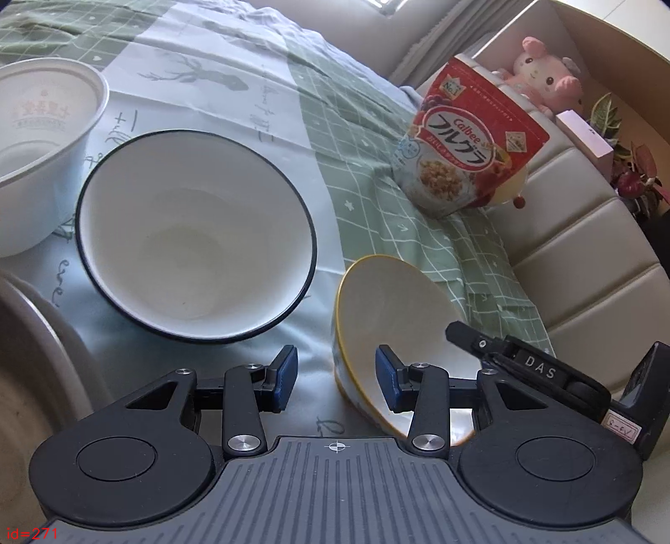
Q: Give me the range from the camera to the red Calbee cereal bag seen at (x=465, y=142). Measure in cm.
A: 45.4 centimetres
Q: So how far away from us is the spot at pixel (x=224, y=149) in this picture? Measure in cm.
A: 18.7 centimetres
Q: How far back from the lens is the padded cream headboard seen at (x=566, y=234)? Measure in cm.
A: 57.7 centimetres
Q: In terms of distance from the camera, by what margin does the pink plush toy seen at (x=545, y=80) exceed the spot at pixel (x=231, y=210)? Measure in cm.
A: 69.5 centimetres
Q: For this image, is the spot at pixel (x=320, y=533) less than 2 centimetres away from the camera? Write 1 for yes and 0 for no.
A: 0
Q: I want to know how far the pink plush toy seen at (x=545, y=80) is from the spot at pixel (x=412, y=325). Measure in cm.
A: 135.9 centimetres
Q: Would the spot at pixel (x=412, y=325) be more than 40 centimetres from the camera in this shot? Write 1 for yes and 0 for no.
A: 0
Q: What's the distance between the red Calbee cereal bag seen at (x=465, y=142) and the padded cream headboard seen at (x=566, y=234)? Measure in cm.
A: 36.2 centimetres
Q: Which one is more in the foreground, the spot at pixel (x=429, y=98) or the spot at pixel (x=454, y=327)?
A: the spot at pixel (x=454, y=327)
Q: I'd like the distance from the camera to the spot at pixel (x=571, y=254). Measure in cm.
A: 55.6 centimetres
